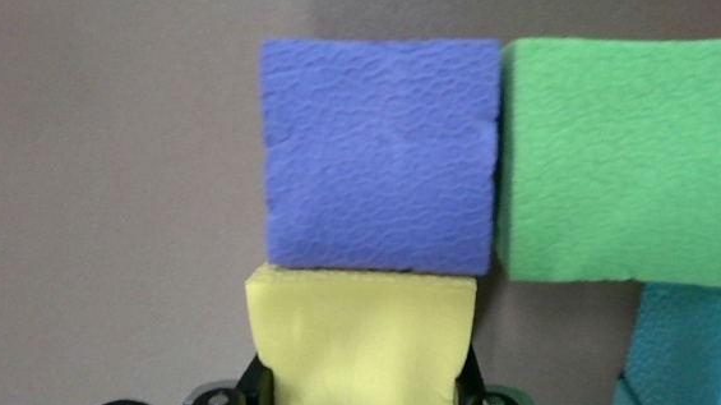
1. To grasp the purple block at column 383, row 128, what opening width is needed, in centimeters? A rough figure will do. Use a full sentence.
Side to side, the width of the purple block at column 383, row 128 is about 6 centimeters.
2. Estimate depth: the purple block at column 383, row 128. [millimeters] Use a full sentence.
The purple block at column 383, row 128 lies at roughly 119 millimeters from the camera.
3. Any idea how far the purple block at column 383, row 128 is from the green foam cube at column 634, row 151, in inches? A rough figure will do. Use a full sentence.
The green foam cube at column 634, row 151 lies at a distance from the purple block at column 383, row 128 of about 2 inches.
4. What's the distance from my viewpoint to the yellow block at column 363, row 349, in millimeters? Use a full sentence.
The camera is separated from the yellow block at column 363, row 349 by 127 millimeters.
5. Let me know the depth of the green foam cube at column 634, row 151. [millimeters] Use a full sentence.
The green foam cube at column 634, row 151 is at a depth of 116 millimeters.
